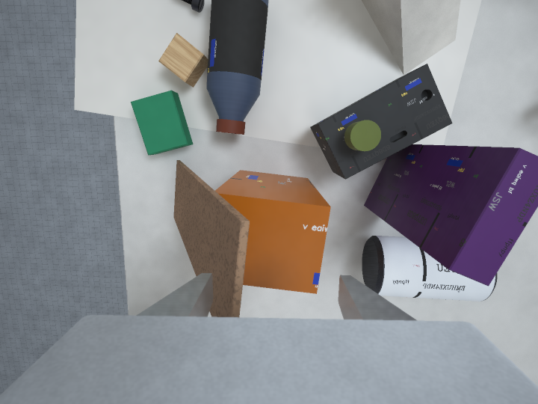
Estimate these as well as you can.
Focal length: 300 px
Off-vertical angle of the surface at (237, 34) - 83°
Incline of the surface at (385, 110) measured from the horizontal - 0°
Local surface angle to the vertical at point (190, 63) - 89°
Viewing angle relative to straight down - 12°
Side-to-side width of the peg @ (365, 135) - 1.0 inches
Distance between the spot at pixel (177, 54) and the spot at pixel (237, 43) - 2.6 inches
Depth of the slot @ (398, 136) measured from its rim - 0.3 inches
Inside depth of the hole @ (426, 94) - 0.3 inches
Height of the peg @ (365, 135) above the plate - 0.9 inches
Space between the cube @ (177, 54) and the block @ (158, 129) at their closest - 0.6 inches
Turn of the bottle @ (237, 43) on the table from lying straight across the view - 84°
